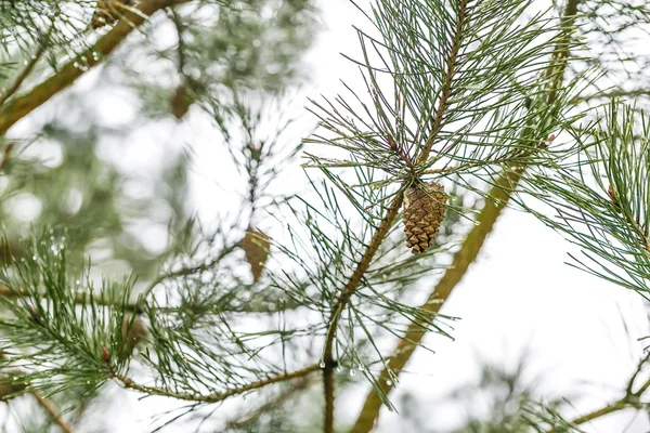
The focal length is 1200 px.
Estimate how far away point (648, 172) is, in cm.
76.0
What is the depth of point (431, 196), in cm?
77.4
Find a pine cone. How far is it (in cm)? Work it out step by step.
Location: (423, 214)
Opposite edges: (415, 253), (430, 183)
Apparent size = √((430 - 415)² + (253 - 183)²) = 72 px
Real size ≈ 4.8 cm
Depth = focal length · real size / apparent size = 1200 · 4.8 / 72 = 80.0 cm
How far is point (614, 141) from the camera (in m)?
0.756
